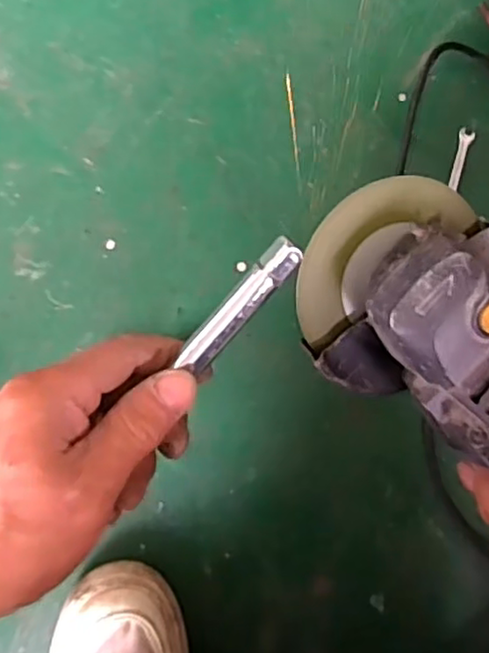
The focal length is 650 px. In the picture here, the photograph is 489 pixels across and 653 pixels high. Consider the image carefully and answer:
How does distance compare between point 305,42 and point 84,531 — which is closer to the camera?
point 84,531

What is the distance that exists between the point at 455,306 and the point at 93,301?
0.39 metres

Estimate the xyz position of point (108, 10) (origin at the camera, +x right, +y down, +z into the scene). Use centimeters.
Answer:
(-12.4, -28.8, 58.1)

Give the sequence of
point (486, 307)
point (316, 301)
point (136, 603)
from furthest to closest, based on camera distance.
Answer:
point (136, 603) > point (316, 301) > point (486, 307)

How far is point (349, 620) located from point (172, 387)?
365mm

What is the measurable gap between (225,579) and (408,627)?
0.514 ft

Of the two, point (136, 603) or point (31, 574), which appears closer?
point (31, 574)

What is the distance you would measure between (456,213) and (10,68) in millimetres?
453

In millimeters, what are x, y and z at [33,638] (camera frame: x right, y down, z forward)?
(-164, 245, 586)

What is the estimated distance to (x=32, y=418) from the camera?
10.46 inches

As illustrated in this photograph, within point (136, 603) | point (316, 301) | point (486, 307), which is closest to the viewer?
point (486, 307)

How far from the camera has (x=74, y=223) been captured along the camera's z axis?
583 millimetres

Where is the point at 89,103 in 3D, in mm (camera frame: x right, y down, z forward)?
(-139, -201, 584)

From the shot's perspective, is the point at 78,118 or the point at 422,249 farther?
the point at 78,118

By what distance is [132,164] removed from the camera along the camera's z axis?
0.58 m

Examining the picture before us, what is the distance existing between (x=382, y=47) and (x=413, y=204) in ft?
1.11

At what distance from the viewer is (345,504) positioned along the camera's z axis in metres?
0.57

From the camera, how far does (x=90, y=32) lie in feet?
1.91

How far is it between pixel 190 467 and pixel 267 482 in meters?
0.07

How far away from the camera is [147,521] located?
0.58m

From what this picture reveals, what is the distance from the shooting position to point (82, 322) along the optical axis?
0.58m

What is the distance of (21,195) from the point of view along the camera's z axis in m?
0.59

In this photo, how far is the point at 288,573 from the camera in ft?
1.87
